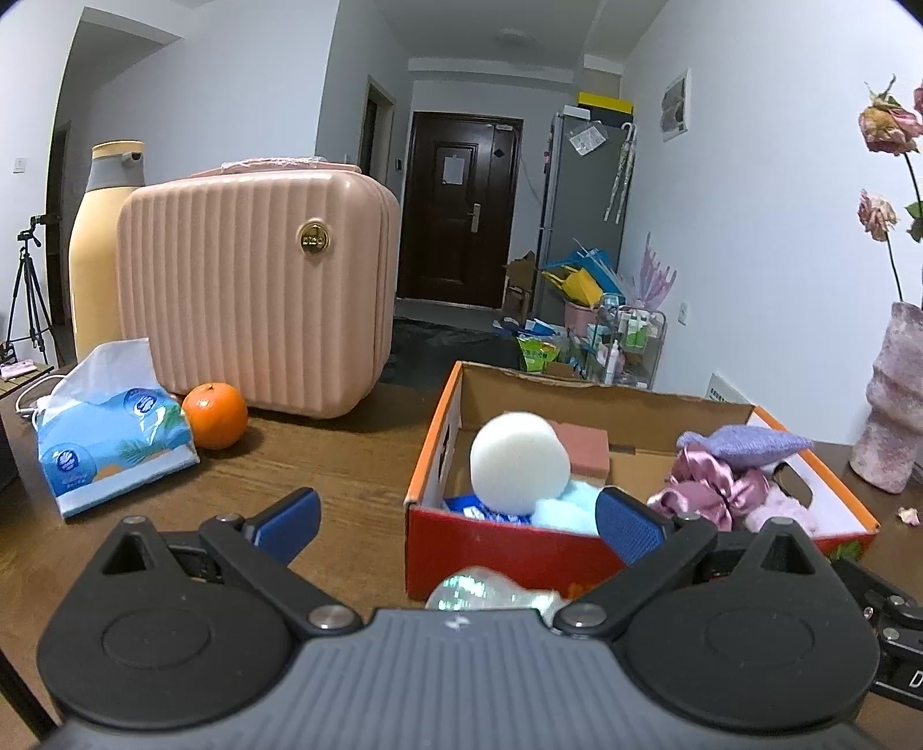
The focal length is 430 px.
* **grip width for the white round sponge at (520, 464):** 2.4 in.
* **the orange range from camera:** 12.7 in.
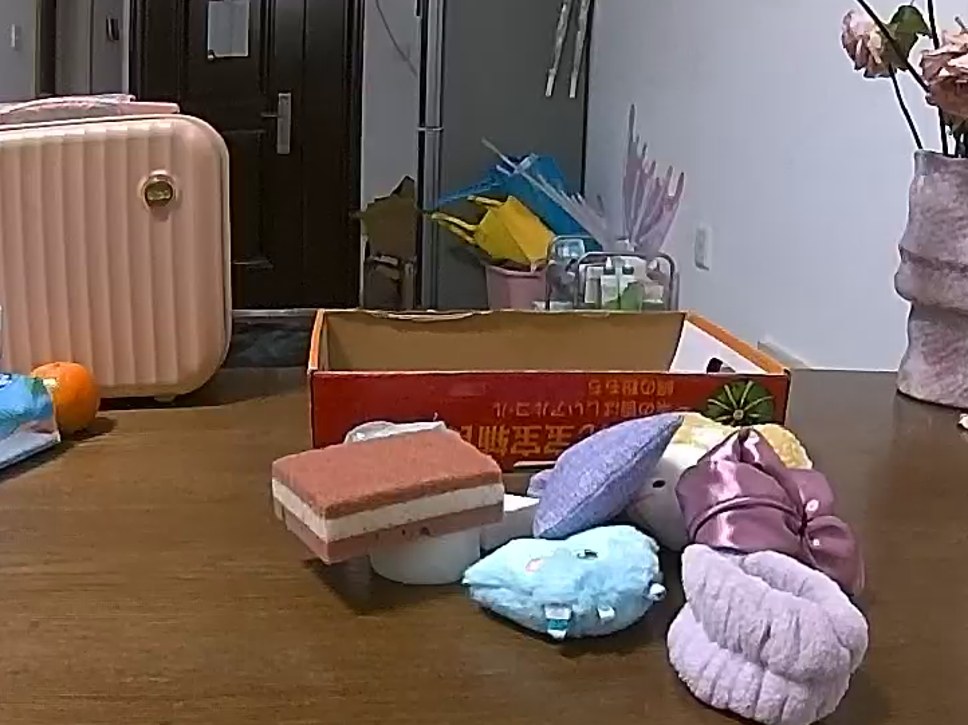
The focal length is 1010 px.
* **grip width for the blue plush at (566, 590):** 1.8 in.
* **the blue plush at (566, 590) range from camera:** 17.5 in.
